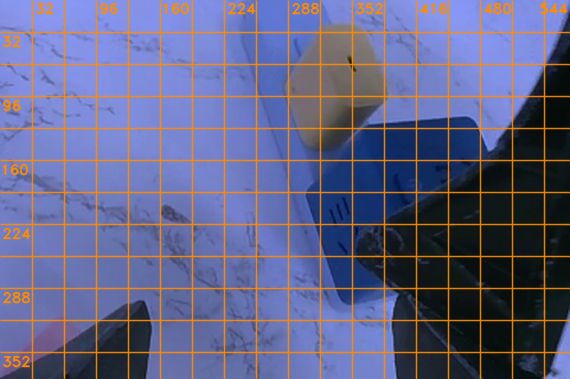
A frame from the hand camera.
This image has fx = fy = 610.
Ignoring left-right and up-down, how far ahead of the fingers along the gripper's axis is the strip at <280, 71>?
19.1 cm.
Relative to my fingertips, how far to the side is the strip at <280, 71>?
Right by 0.4 cm.
